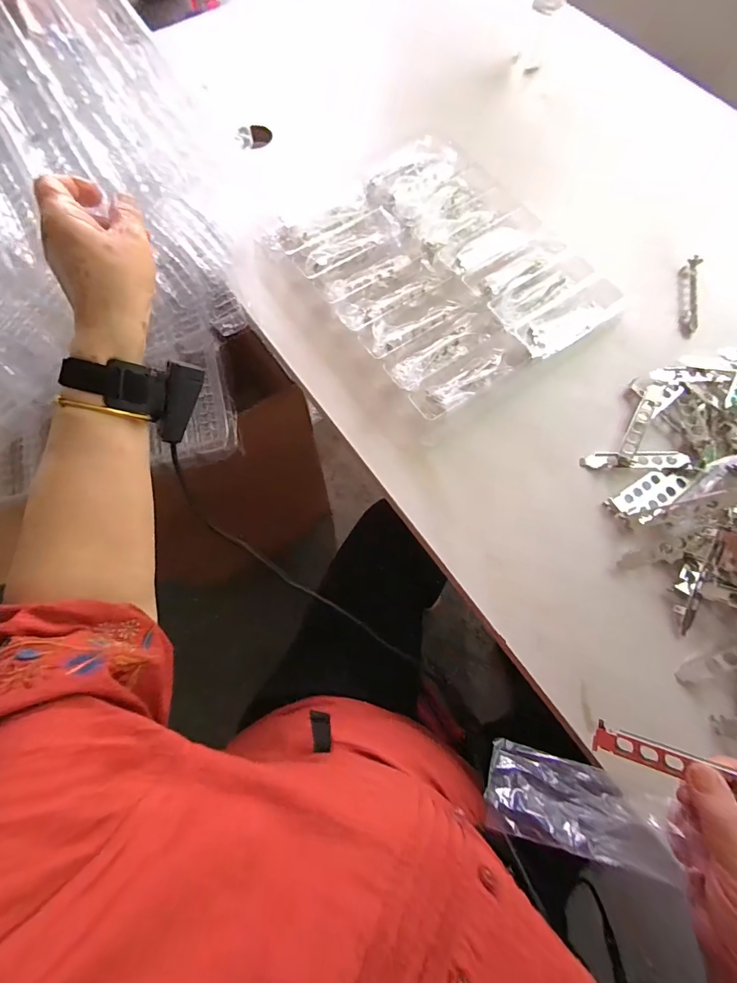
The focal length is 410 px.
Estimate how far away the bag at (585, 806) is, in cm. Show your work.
Endpoints: (484, 799), (679, 861)
Actual size ≈ 16.1 cm
Size in the image = √((679 − 484)² + (861 − 799)²) = 205 px
Depth = focal length × actual size / size in the image = 410 × 16.1 / 205 = 32.2 cm
